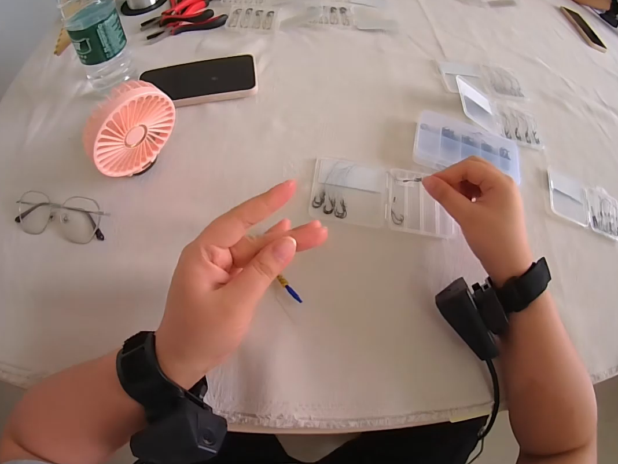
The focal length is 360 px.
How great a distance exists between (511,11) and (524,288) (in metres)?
0.639

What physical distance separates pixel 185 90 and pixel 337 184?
0.210 m

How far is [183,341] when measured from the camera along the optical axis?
7.52 inches

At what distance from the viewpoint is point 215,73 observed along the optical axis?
1.276ft

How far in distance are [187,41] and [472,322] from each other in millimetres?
486

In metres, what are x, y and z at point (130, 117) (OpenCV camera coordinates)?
(-0.146, -0.094, 0.255)

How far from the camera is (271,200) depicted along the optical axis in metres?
0.209

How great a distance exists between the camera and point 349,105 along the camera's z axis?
1.285ft

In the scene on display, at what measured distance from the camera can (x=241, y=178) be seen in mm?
341

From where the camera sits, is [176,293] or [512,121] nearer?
[176,293]

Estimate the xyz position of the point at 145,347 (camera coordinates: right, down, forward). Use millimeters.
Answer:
(-102, 73, 197)

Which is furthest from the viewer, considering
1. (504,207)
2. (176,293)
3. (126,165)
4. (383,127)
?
(383,127)

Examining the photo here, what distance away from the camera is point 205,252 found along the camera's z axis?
0.201m

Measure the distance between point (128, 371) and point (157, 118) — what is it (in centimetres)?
21.3

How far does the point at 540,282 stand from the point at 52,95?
61.4 cm

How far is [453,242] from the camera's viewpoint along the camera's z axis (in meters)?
0.334

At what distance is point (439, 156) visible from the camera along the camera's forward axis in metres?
0.358

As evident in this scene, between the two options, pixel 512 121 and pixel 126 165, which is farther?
pixel 512 121

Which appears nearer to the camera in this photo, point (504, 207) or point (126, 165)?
point (504, 207)

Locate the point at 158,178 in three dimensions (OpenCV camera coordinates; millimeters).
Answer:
(-154, -55, 337)

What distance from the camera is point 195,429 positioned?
0.558 ft

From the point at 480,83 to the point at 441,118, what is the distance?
0.119 metres

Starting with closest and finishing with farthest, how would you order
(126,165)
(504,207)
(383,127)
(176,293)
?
(176,293) < (504,207) < (126,165) < (383,127)
